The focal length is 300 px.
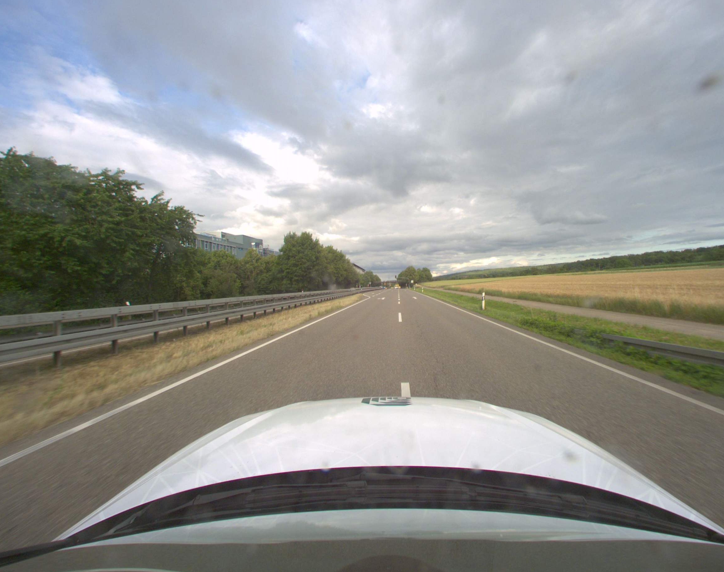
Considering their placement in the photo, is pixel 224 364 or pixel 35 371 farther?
pixel 35 371

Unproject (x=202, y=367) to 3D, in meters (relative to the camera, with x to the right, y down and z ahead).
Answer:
(-2.98, 1.52, 5.95)

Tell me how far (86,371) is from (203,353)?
206cm

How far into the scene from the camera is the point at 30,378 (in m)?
6.25

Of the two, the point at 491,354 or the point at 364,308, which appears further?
the point at 364,308

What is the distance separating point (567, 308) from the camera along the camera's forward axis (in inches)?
806

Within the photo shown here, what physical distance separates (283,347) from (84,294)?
67.2 feet

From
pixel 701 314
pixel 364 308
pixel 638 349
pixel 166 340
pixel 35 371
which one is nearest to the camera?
pixel 638 349

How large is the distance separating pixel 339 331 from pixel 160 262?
68.5ft

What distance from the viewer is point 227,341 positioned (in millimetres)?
8893

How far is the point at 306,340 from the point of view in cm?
849

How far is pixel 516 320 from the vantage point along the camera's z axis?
38.0 feet

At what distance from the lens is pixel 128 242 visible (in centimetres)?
2050

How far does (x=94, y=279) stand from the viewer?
64.8ft

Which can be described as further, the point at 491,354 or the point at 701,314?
the point at 701,314

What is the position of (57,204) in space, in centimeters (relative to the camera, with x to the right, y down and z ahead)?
(-1711, -459, 1827)

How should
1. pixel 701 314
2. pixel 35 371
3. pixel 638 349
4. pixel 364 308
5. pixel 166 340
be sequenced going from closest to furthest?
pixel 638 349 → pixel 35 371 → pixel 166 340 → pixel 701 314 → pixel 364 308

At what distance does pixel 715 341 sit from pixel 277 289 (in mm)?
62496

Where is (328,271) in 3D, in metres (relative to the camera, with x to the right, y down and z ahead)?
(-8.06, -3.45, 76.12)

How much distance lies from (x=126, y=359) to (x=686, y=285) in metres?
34.9

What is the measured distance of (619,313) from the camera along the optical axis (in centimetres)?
1660

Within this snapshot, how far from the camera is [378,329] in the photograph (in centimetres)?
1022

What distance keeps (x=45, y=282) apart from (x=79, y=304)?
2052 millimetres
